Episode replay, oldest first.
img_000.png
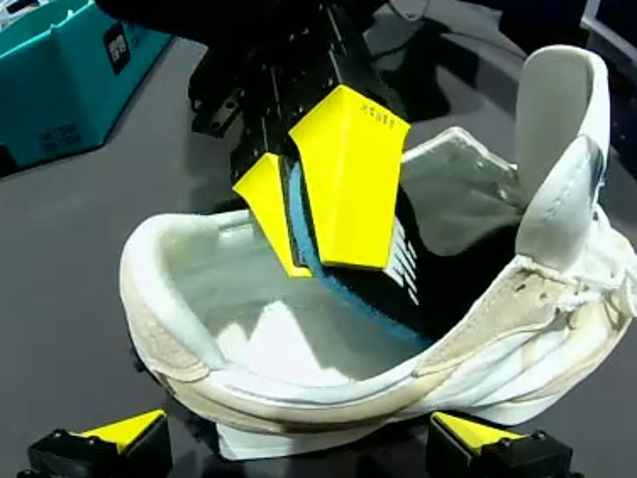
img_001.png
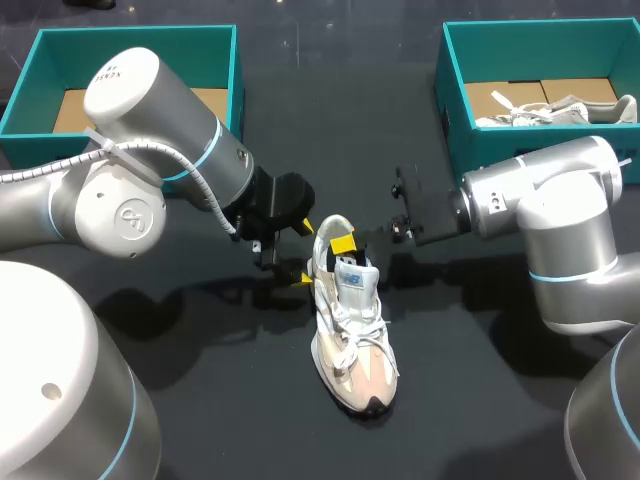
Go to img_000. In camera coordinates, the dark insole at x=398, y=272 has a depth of 102 millimeters.
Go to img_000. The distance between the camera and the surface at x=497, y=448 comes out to 67 millimeters.
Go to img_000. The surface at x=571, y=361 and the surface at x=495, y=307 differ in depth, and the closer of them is the surface at x=495, y=307.
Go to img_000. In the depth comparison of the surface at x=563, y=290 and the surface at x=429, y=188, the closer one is the surface at x=563, y=290.
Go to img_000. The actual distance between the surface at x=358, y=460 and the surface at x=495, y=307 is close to 115 millimeters.
